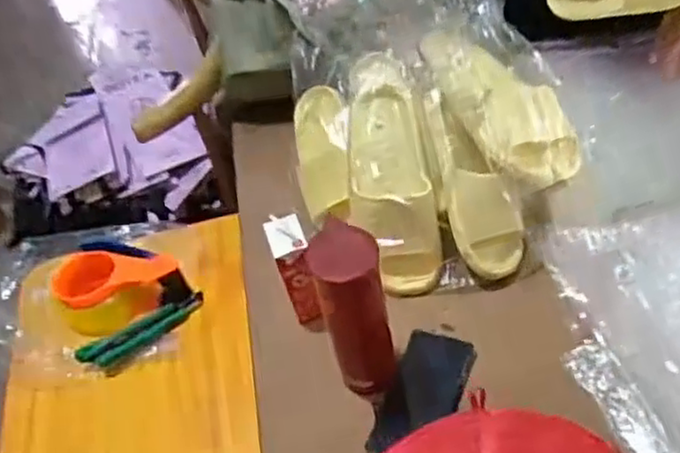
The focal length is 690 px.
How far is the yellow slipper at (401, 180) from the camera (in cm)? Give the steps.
Edge pixels: (377, 89), (403, 296)
Physical span across the line of sight ≈ 25.5 cm
Span in pixels = √((403 − 377)² + (296 − 89)²) = 209 px
Distance = focal length × physical span ÷ span in pixels = 690 × 25.5 ÷ 209 = 84.2 cm
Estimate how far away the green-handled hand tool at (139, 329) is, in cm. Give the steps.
Edge pixels: (76, 360), (204, 298)
Physical span across the line of sight ≈ 17.8 cm
Span in pixels = √((204 − 76)² + (360 − 298)²) = 142 px
Distance = focal length × physical span ÷ span in pixels = 690 × 17.8 ÷ 142 = 86.5 cm
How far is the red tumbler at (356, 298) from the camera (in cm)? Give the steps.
Edge pixels: (328, 218), (383, 394)
Physical span across the line of sight ≈ 19.2 cm
Span in pixels = √((383 − 328)² + (394 − 218)²) = 184 px
Distance = focal length × physical span ÷ span in pixels = 690 × 19.2 ÷ 184 = 72.0 cm
